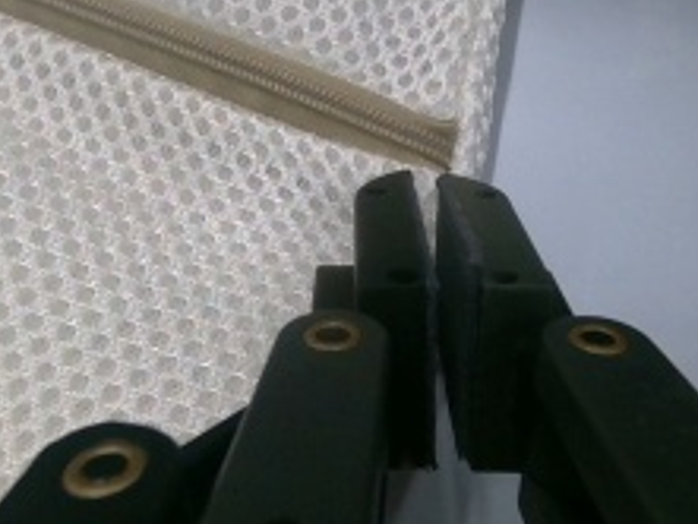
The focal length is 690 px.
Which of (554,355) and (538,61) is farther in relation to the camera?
(538,61)

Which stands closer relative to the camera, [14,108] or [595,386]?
[595,386]

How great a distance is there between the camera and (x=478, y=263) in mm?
81

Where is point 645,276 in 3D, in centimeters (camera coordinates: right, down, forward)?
(5.1, 0.2, 11.6)

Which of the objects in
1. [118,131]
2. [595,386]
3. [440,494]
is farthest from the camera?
[118,131]

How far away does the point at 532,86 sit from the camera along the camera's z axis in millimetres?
133

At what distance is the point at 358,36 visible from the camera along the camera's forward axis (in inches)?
5.01

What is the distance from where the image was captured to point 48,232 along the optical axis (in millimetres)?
109

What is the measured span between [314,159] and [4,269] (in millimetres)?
51

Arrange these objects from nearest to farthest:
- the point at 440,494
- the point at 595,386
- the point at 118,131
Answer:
the point at 595,386, the point at 440,494, the point at 118,131

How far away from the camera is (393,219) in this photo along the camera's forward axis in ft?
0.303

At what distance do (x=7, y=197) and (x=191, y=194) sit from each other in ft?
0.094

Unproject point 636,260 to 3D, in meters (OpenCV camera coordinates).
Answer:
(0.050, 0.000, 0.118)

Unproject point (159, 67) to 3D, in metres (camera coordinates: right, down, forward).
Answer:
(-0.033, -0.034, 0.121)

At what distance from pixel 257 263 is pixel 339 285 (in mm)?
23

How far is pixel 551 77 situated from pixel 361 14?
0.040 metres

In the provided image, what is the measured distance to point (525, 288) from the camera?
0.251 feet

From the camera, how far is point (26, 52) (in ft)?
0.399

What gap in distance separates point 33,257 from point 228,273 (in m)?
0.030

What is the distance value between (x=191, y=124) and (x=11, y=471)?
0.194 ft

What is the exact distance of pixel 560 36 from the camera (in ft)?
0.458

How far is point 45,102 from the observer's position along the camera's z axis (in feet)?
0.386

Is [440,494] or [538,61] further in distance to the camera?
[538,61]
